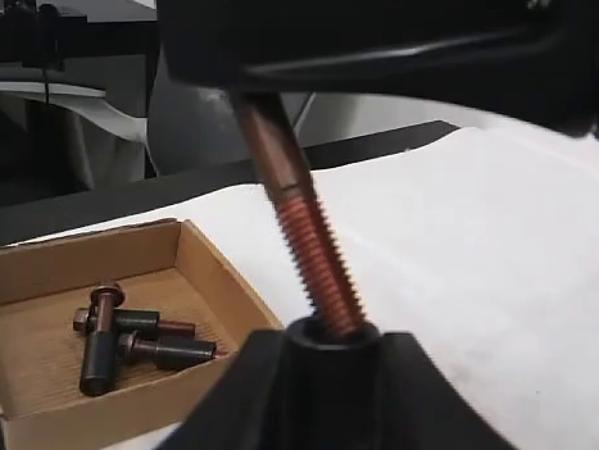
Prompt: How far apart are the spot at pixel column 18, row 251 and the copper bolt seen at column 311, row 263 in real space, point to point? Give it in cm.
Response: About 37.1 centimetres

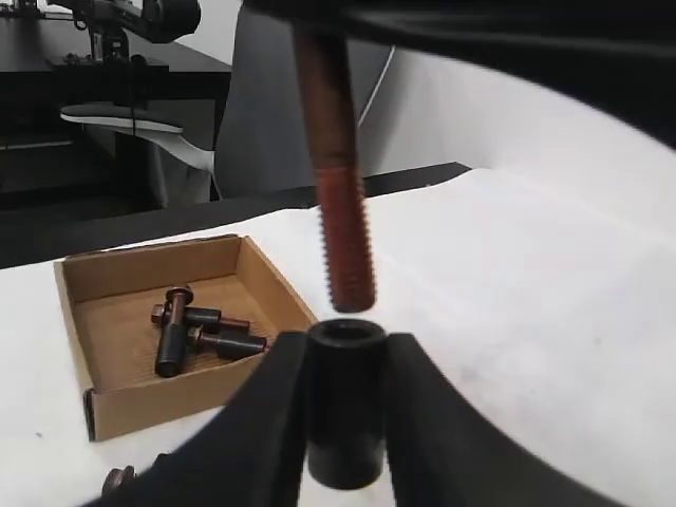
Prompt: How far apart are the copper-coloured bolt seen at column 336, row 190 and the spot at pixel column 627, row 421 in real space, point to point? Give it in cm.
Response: About 38.9 centimetres

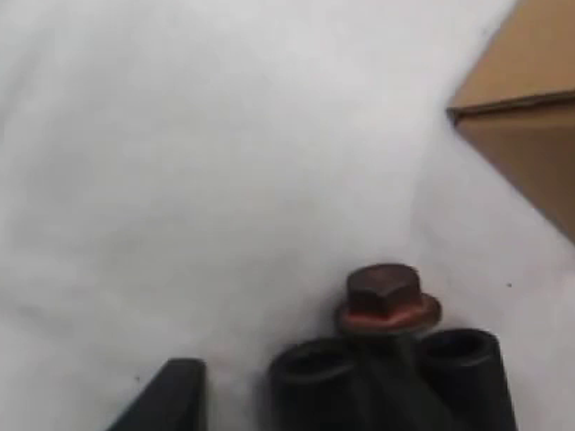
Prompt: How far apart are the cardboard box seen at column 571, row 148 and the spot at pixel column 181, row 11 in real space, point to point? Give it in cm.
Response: About 7.5 centimetres

